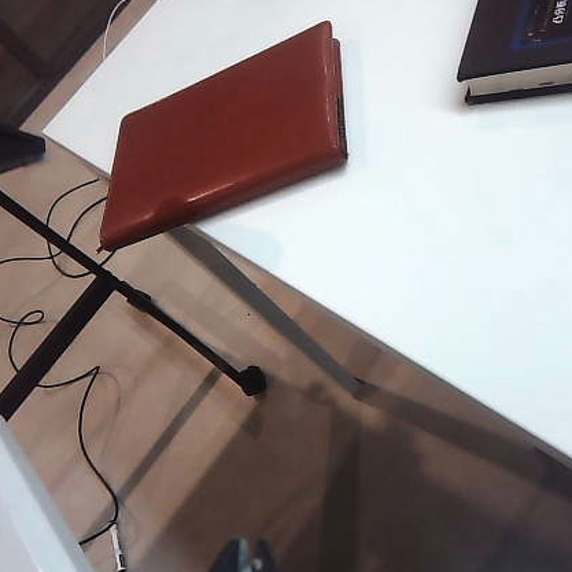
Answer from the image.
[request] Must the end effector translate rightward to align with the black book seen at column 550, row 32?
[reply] yes
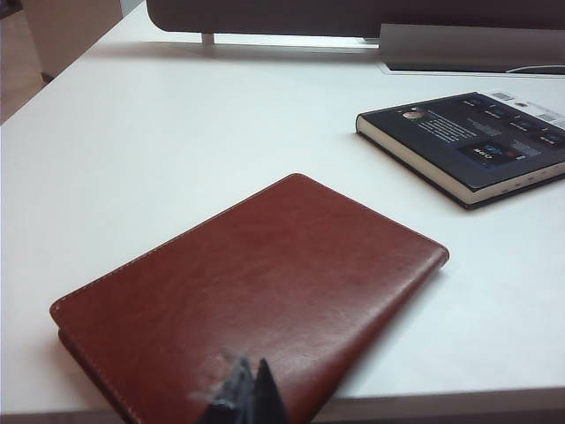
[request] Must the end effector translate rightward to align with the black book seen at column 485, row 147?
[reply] yes
